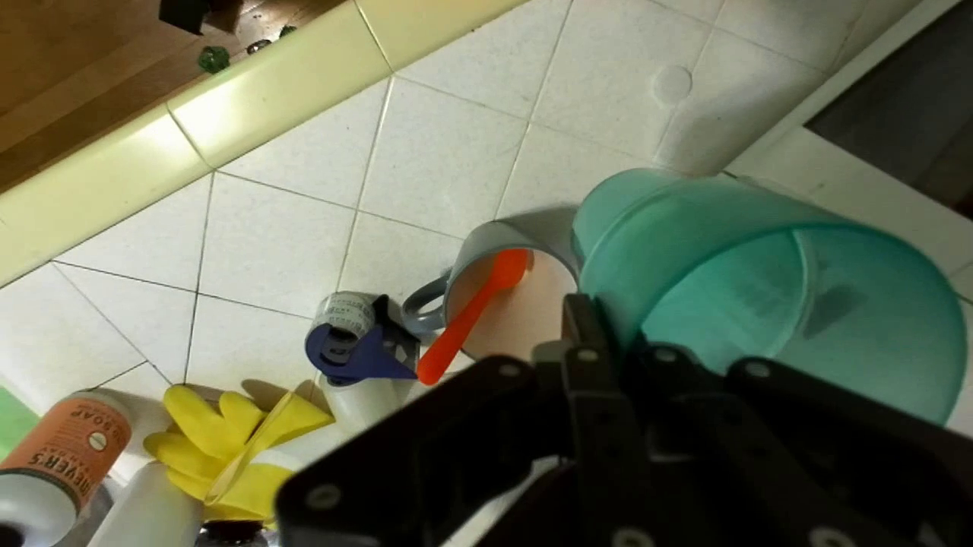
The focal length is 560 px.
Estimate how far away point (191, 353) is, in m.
0.485
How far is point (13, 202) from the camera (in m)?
0.409
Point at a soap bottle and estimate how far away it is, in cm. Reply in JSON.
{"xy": [73, 448], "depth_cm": 43.2}
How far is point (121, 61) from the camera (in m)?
1.178
